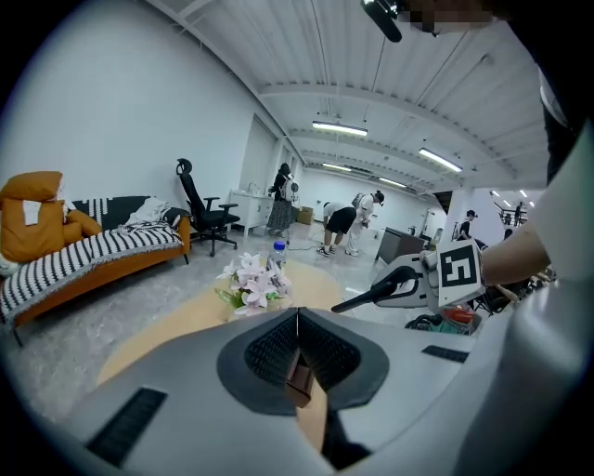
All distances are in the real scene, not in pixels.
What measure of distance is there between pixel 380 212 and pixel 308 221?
9.673 ft

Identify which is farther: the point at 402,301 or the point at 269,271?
the point at 269,271

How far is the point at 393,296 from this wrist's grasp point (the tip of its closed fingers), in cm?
21.0

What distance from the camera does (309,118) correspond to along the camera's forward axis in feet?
8.982

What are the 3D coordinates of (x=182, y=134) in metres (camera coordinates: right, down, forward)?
(-1.364, -1.277, 1.178)

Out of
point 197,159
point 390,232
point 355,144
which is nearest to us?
point 197,159

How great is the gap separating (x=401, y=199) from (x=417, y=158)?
2217mm

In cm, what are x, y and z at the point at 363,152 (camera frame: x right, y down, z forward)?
(218.4, -280.0, 384.3)

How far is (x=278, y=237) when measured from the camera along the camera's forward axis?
2968 mm

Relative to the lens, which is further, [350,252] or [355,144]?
[355,144]

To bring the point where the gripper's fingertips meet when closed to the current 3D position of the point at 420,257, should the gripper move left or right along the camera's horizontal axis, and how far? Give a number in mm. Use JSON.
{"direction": "right", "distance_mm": 214}

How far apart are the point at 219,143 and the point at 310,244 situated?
2503mm

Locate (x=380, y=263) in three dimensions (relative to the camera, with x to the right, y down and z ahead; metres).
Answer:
(1.837, 0.508, 2.729)

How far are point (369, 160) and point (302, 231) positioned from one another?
3613 millimetres

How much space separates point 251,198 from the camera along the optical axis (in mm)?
2354

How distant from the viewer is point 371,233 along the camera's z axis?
206.98 inches

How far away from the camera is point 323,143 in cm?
395.7

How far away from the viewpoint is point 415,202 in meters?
4.665

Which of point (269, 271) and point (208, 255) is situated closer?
point (269, 271)

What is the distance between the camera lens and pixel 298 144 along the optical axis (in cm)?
441.0

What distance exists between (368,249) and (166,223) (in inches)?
165.42

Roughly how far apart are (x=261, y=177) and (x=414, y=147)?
158.81 inches

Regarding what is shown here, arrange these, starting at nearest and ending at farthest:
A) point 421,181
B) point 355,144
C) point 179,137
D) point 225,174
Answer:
point 179,137 → point 225,174 → point 355,144 → point 421,181

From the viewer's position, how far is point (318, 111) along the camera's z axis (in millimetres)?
2361

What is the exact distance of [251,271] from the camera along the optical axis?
334mm

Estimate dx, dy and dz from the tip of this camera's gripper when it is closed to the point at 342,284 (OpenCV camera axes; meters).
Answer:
(0.568, 0.492, 1.540)

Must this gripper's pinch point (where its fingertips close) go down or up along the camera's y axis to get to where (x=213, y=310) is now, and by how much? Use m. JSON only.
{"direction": "down", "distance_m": 0.169}
